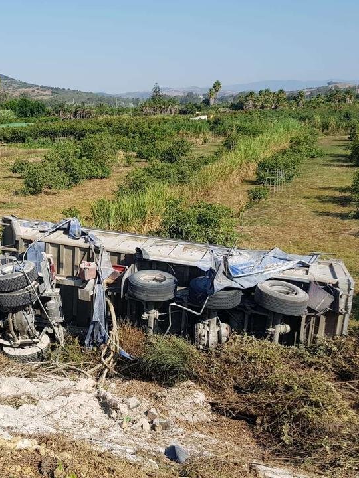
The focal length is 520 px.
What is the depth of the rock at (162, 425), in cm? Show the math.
Opposite edges: (151, 424), (171, 424)
Real span ≈ 21.6 cm
Span in the image = 171 − 151 = 20 px
Distance from the camera = focal length × real span ÷ span in the image = 520 × 21.6 ÷ 20 = 561.6 cm
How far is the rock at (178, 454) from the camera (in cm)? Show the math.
Opposite edges: (165, 448), (188, 459)
Real span ≈ 24.7 cm
Span in the image = √((188 − 165)² + (459 − 448)²) = 25 px
Distance from the camera = focal length × real span ÷ span in the image = 520 × 24.7 ÷ 25 = 513.8 cm
